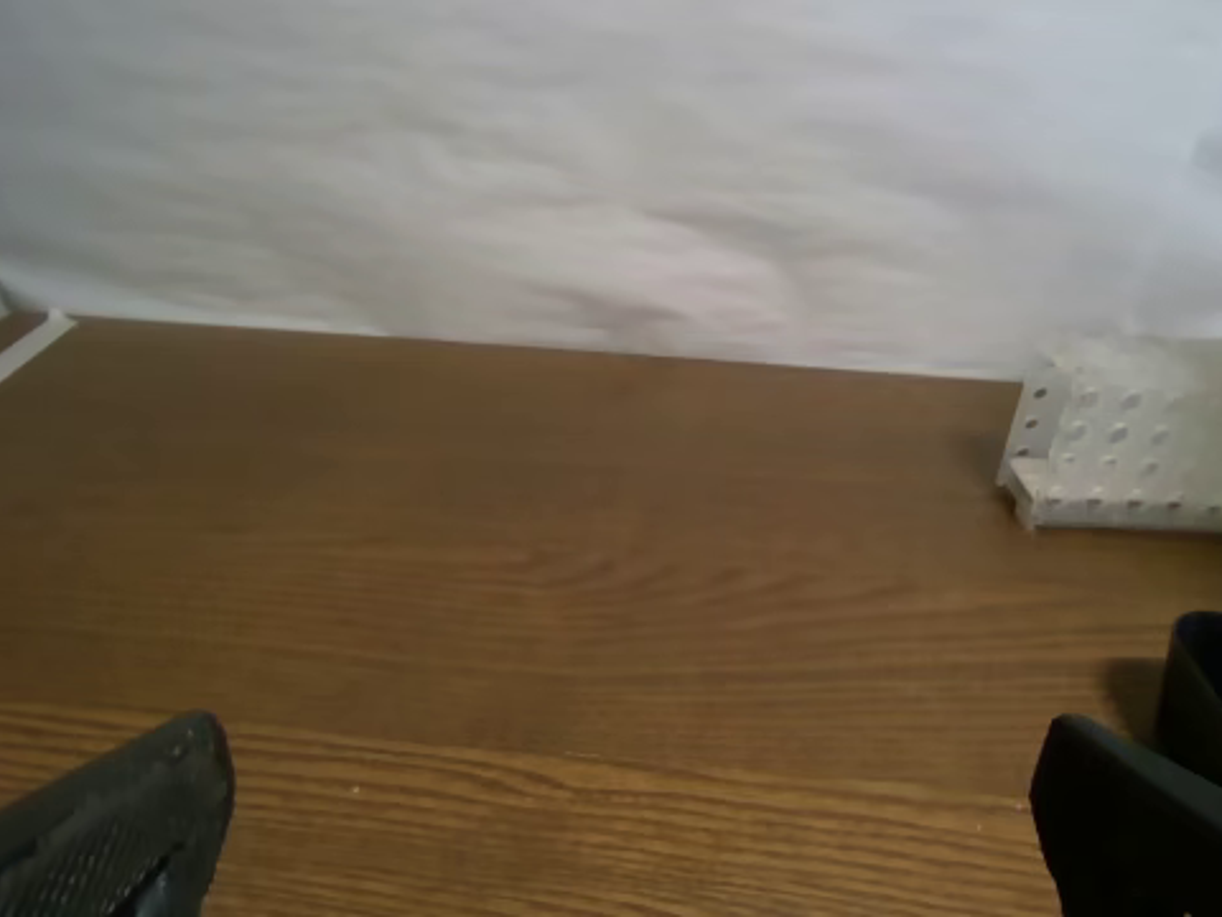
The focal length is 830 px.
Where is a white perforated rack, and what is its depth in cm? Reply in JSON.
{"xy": [1179, 434], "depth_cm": 42.4}
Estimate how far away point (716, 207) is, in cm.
58.5
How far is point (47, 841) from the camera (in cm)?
7.0
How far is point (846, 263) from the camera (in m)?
0.594
